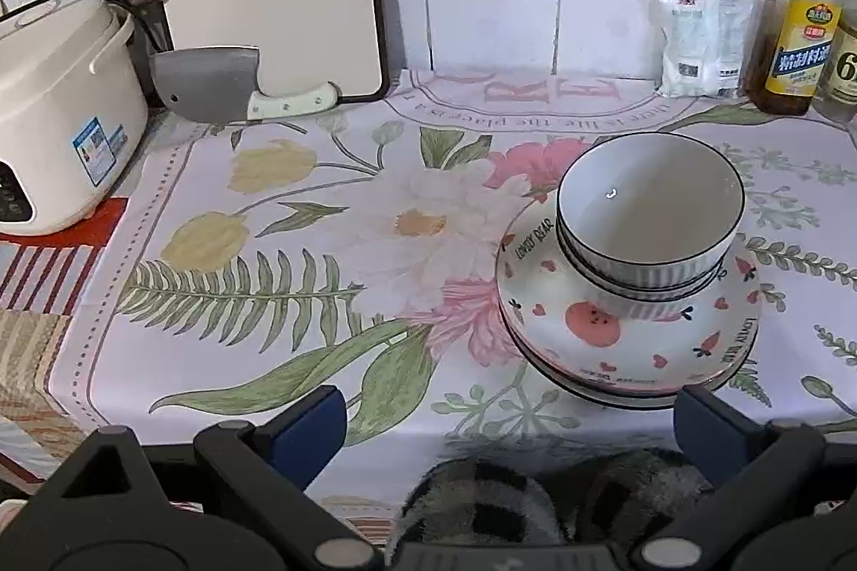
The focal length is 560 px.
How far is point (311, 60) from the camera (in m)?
0.57
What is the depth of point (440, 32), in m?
0.61
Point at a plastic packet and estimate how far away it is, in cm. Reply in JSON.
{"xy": [703, 18], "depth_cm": 55.8}
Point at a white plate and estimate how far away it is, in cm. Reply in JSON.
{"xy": [599, 338], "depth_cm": 38.9}
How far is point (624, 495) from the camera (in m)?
0.38
